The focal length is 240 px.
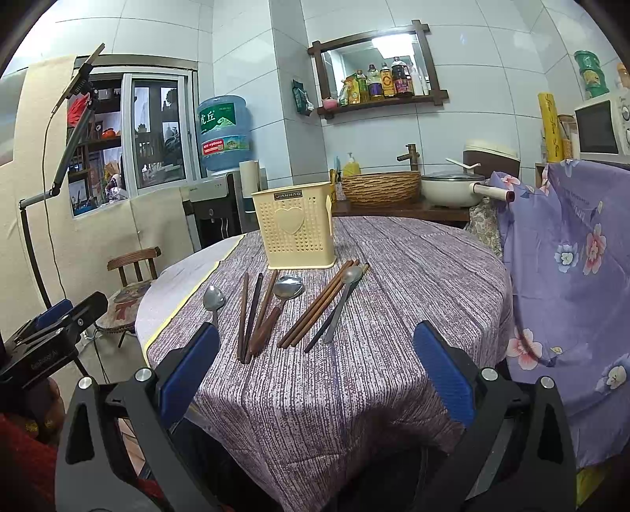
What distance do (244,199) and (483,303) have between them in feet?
3.30

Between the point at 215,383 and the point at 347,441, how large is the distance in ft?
0.45

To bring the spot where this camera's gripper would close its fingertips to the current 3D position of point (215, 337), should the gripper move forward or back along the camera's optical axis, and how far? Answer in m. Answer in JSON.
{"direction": "back", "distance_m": 0.023}

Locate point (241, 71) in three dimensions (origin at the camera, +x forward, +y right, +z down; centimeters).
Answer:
(104.0, -42.3, -103.5)

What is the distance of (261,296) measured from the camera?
37.3 centimetres

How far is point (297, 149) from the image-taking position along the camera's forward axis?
1159 mm

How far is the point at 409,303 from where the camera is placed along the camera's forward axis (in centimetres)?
29.5

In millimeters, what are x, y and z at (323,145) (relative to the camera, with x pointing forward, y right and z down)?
(1395, 50, -669)

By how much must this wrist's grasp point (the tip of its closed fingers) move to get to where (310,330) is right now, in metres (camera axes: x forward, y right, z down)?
(0.144, -0.007, 0.053)

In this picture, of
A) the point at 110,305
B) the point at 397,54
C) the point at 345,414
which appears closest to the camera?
the point at 345,414

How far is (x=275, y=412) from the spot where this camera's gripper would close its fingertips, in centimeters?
11.3

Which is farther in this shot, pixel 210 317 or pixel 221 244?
pixel 221 244

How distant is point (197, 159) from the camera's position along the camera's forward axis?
118.8 centimetres

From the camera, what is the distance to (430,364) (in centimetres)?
8.9

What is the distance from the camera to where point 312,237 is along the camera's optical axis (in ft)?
1.43

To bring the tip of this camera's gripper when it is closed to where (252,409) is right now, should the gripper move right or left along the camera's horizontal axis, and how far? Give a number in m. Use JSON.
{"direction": "left", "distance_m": 0.056}

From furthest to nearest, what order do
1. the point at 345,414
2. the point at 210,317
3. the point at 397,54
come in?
the point at 397,54, the point at 210,317, the point at 345,414

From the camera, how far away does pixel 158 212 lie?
1.00 metres

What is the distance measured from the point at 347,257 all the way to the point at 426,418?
0.34 meters

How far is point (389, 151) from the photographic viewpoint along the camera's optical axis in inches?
48.77

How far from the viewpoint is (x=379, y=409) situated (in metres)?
0.17

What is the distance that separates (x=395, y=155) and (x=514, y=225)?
2.652 feet

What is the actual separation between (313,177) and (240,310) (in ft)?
3.62

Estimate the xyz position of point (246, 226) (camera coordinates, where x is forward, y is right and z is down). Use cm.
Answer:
(109.2, -32.3, -12.9)

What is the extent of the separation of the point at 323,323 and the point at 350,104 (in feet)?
4.19

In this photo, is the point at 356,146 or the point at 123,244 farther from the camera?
the point at 356,146

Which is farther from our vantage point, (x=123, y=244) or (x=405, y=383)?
(x=123, y=244)
